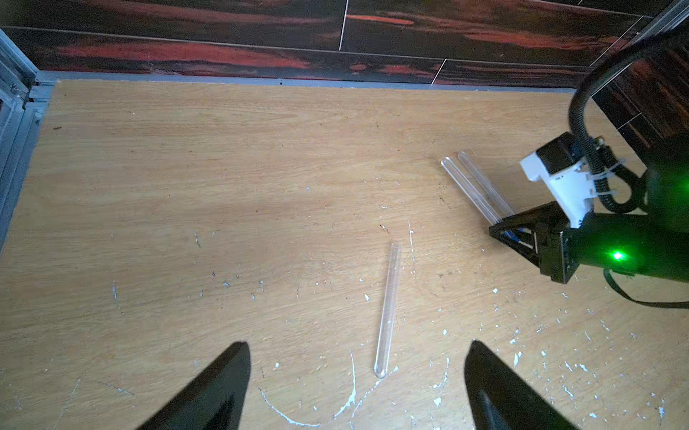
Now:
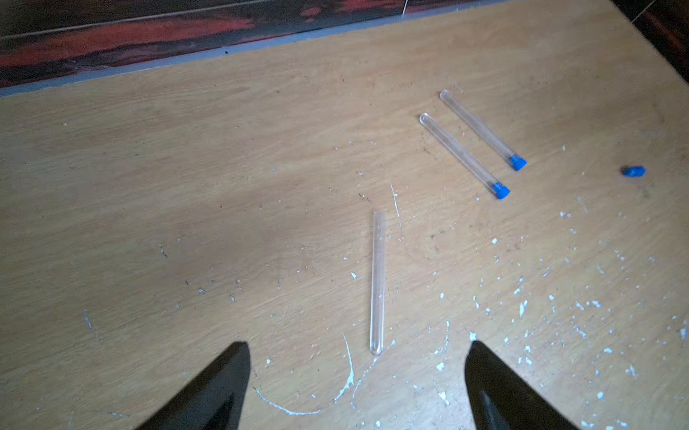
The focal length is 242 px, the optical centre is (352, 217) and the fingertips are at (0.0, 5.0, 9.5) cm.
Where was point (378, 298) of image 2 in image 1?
[387, 323]
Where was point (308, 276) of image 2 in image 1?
[325, 290]
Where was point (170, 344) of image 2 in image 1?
[187, 329]
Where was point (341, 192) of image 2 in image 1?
[364, 220]
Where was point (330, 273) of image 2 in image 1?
[345, 291]
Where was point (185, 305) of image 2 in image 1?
[208, 294]
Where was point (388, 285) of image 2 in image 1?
[397, 313]
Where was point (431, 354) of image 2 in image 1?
[430, 387]
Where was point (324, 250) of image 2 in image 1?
[343, 268]
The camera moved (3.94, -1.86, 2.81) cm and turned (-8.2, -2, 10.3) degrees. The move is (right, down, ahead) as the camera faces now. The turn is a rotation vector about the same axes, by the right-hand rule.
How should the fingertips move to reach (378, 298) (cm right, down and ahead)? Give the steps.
In image 1: (387, 323)
Lens distortion: small
With the camera's turn undone = (387, 323) rotated by (8.2, 2, -10.3) degrees = (408, 276)
Parallax in x = 408 - 378 = 30 px
Pixels from centre = 408 - 352 = 56 px
Depth = (focal length * move right - pixels from centre * move ahead) / parallax = (242 * 3.94 - 56 * 2.81) / 30 = (953.48 - 157.36) / 30 = 796.12 / 30 = 26.5 cm
Right of the camera ≈ 2.9 cm
Down from the camera ≈ 8.3 cm
From the fingertips = (right, down, depth) - fingertips = (2.9, 8.3, 26.5) - (0.0, 5.0, 9.5) = (2.9, 3.3, 17.0) cm
Between the fingers? no
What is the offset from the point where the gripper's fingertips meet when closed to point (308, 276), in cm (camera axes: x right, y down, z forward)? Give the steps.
In image 1: (325, 290)
Lens distortion: small
With the camera's turn undone = (325, 290) rotated by (8.2, 2, -10.3) degrees = (344, 256)
Parallax in x = 344 - 308 = 36 px
Pixels from centre = 344 - 352 = -8 px
Depth = (focal length * move right - pixels from centre * move ahead) / parallax = (242 * 3.94 - (-8) * 2.81) / 36 = (953.48 - (-22.48)) / 36 = 975.96 / 36 = 27.1 cm
Right of the camera ≈ -4.9 cm
Down from the camera ≈ 6.2 cm
From the fingertips = (right, down, depth) - fingertips = (-4.9, 6.2, 27.1) - (0.0, 5.0, 9.5) = (-4.9, 1.2, 17.6) cm
Between the fingers? no
